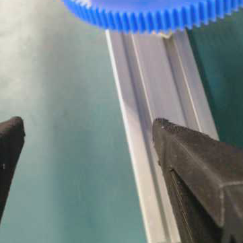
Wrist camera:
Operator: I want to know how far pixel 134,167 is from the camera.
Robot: About 28.8cm
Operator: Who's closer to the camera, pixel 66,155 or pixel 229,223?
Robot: Pixel 229,223
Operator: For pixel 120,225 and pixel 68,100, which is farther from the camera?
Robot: Pixel 68,100
